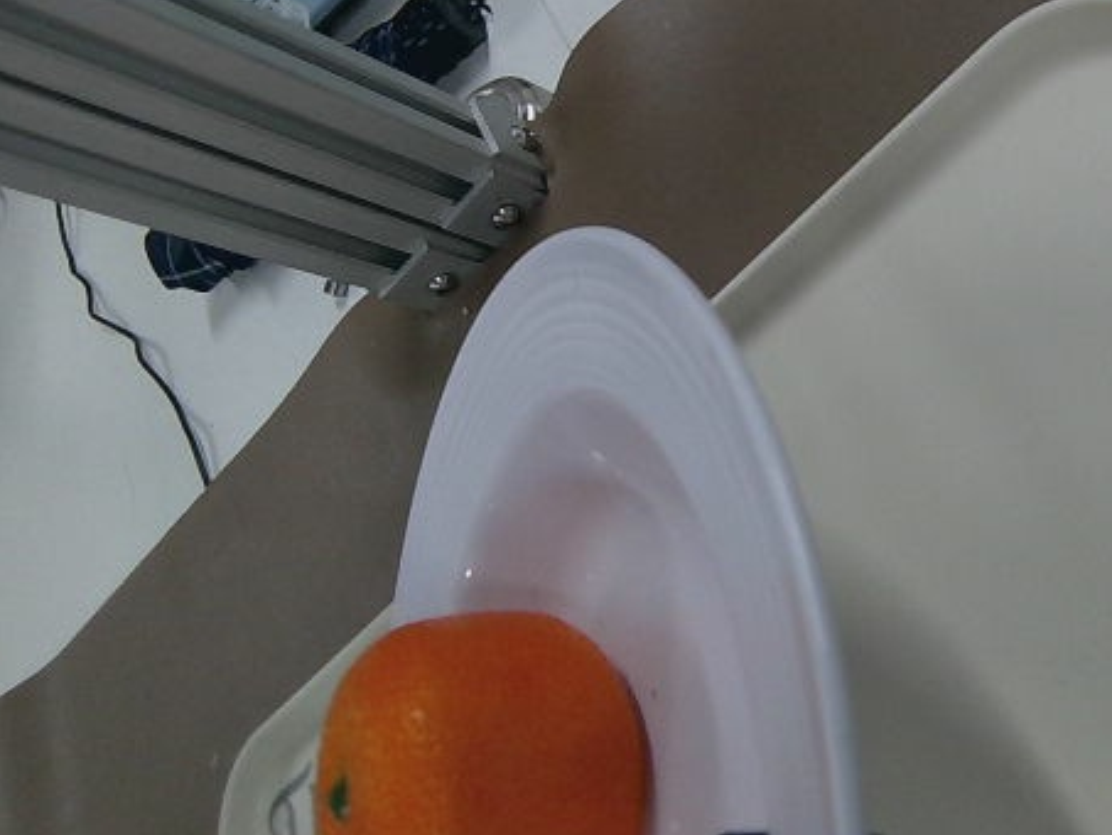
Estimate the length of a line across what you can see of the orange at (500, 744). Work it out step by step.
True size ≈ 5.9 cm
Edge pixels: (320, 744), (649, 744)
Apparent size = 649 - 320 = 329 px
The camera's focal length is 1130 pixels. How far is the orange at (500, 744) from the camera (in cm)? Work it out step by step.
Depth = focal length × true size / apparent size = 1130 × 5.9 / 329 = 20.3 cm
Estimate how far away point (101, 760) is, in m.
0.444
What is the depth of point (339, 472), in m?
0.394
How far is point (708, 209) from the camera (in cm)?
31.9
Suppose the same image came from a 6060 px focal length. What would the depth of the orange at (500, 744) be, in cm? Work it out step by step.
Depth = focal length × true size / apparent size = 6060 × 5.9 / 329 = 108.7 cm
